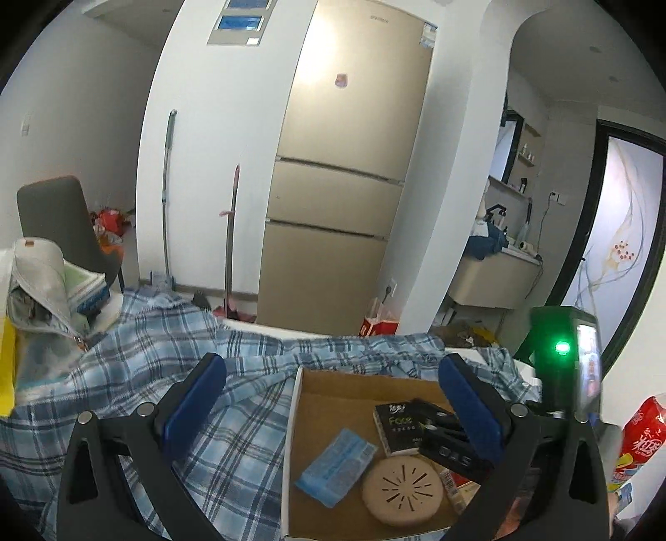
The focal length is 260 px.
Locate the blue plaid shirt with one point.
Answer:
[175, 375]

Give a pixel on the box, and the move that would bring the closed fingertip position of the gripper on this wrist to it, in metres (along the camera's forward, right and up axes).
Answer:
(333,387), offset (0.147, 0.001, -0.089)

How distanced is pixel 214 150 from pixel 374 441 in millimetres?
1510

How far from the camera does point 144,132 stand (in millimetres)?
1035

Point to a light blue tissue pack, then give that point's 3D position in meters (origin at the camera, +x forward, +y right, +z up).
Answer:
[337,462], at (0.184, 0.004, -0.161)

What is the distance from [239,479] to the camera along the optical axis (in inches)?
6.53

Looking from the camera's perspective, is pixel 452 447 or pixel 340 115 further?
pixel 340 115

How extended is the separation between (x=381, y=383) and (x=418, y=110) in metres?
1.016

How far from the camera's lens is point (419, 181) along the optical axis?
1331 mm

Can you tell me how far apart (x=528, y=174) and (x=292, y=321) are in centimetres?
210.7

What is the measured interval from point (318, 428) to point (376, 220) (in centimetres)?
91.1

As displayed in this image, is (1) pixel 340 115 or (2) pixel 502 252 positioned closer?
(1) pixel 340 115

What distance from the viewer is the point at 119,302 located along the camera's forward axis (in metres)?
0.318

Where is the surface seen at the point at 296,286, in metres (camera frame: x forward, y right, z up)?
(1.117, -0.158, -0.026)

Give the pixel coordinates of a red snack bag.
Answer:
[637, 441]

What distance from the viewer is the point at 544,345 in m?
0.096

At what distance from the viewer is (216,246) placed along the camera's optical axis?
147.6cm

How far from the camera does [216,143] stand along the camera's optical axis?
3.895 feet

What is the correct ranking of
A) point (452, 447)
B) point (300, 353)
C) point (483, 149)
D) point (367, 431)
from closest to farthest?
point (452, 447) → point (367, 431) → point (300, 353) → point (483, 149)

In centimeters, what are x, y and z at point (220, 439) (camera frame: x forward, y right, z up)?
(19.4, -10.8, -15.3)

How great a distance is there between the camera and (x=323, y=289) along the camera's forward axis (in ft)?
3.752
